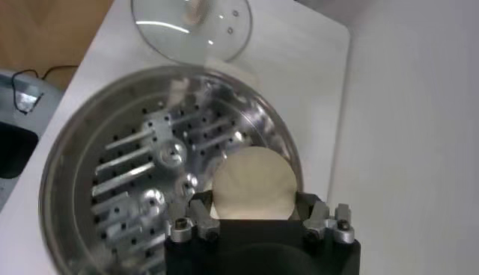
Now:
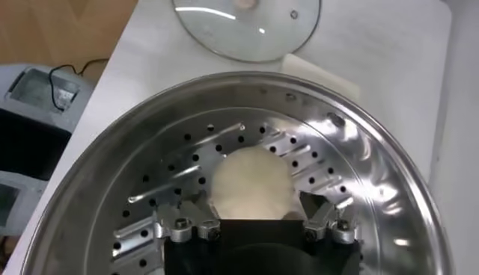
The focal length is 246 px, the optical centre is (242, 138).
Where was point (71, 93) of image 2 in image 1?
[34, 97]
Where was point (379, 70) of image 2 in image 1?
[297, 74]
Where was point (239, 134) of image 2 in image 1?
[179, 110]
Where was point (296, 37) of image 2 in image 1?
[232, 48]
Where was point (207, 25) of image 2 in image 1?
[162, 37]
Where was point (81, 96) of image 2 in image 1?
[45, 99]
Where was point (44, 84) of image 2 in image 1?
[5, 88]
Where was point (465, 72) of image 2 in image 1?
[355, 76]
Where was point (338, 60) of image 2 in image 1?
[265, 66]
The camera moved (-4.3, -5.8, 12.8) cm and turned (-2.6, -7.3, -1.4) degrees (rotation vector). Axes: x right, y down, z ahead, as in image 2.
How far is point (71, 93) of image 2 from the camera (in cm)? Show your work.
Same point in image 1: (34, 97)
Lens distortion: small
Without the rotation = (34, 97) rotated by (2.6, 7.3, 1.4) degrees = (82, 85)
Disparity in x = 82 - 71 = 11 px
Pixels from centre = 82 - 242 = -160 px
Depth = (focal length × move right - pixels from centre × move ahead) / disparity = (246 × (-4.3) - (-160) × 12.8) / 11 = (-1057.8 - (-2048)) / 11 = 990.2 / 11 = 90.0 cm
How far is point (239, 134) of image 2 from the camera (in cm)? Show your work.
Same point in image 1: (179, 110)
Lens distortion: small
Without the rotation = (179, 110) rotated by (2.6, 7.3, 1.4) degrees = (212, 98)
Disparity in y = 98 - 134 = -36 px
Pixels from centre = 98 - 138 = -40 px
Depth = (focal length × move down - pixels from centre × move ahead) / disparity = (246 × (-5.8) - (-40) × 12.8) / (-36) = (-1426.8 - (-512)) / (-36) = -914.8 / (-36) = 25.4 cm
